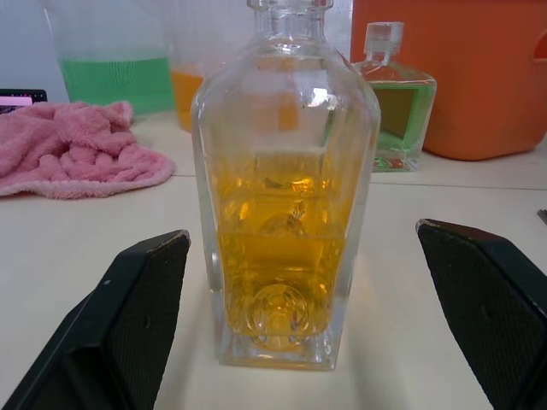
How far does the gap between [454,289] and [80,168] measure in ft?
0.938

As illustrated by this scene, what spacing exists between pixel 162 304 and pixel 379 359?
0.351 ft

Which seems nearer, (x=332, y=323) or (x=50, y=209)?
(x=332, y=323)

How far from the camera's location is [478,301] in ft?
0.236

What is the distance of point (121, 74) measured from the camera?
41.0cm

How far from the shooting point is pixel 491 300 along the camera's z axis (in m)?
0.068

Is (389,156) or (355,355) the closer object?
(355,355)

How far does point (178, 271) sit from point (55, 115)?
0.306m

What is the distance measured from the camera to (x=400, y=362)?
14.3 cm

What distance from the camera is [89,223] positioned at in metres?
0.229

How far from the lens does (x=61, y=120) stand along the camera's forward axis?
307 mm

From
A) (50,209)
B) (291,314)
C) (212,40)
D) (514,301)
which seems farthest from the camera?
(212,40)

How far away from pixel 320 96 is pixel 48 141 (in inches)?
11.55

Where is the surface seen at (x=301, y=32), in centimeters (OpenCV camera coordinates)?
(1.0, -5.3, 10.3)

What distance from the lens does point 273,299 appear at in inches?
5.02

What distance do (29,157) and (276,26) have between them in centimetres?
27.4

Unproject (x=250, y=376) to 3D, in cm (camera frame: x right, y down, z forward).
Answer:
(-0.7, 6.9, 13.5)

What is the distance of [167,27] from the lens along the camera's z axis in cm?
36.2

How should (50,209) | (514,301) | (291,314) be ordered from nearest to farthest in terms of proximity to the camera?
(514,301) < (291,314) < (50,209)

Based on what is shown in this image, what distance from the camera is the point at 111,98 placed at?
427 mm

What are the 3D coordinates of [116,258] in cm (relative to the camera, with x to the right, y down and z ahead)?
(-3.3, 1.2, 7.3)

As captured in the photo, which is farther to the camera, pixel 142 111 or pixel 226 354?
pixel 142 111

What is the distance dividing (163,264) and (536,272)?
7.9 centimetres
